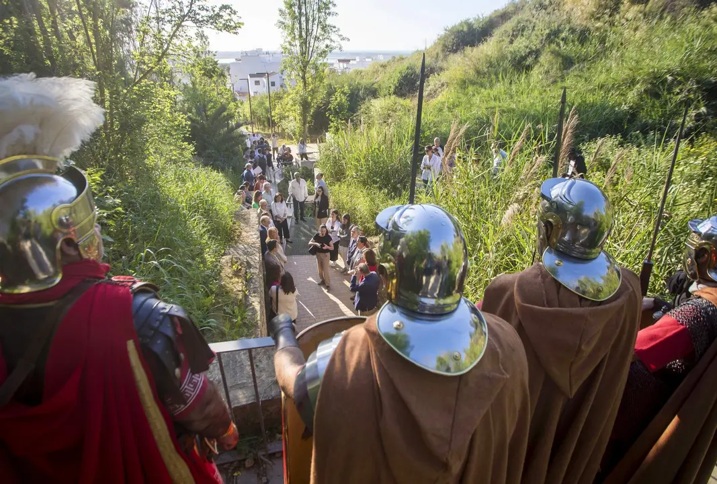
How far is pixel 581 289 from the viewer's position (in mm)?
1621

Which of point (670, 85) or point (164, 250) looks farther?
point (670, 85)

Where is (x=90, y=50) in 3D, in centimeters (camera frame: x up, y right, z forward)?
(300, -419, 577)

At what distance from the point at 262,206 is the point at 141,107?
102 inches

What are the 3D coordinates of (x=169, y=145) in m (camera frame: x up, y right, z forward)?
(2.11, -4.14, 8.09)

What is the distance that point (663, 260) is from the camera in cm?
406

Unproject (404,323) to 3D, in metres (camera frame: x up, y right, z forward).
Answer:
(-0.25, 0.14, 1.12)

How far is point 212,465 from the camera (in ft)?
5.99

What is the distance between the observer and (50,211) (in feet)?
4.20

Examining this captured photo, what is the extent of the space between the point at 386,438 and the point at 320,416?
0.69ft

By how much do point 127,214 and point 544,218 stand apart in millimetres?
5300

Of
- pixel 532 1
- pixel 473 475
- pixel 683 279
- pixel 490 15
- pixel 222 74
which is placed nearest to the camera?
pixel 473 475

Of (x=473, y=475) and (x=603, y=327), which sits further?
(x=603, y=327)

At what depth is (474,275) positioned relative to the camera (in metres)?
4.29

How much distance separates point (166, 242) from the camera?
4898mm

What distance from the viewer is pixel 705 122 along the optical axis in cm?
862

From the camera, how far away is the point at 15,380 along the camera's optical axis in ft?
3.80

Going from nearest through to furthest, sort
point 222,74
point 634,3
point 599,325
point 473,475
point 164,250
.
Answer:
point 473,475 < point 599,325 < point 164,250 < point 222,74 < point 634,3

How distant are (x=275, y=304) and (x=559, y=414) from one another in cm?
351

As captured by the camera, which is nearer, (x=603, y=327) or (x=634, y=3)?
(x=603, y=327)

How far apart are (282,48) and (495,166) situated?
52.2 ft

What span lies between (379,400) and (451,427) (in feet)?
0.68

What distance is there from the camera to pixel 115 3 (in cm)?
606
